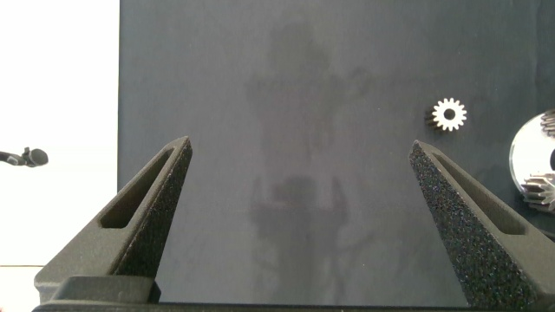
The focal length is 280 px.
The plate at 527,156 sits 14.5 inches from the camera.
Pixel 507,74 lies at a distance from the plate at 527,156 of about 4.5 inches.
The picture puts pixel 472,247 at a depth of 3.3 inches.
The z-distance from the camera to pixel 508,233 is 3.2 inches.
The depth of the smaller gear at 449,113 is 14.6 inches.
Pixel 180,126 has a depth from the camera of 16.4 inches.
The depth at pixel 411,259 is 15.0 inches.
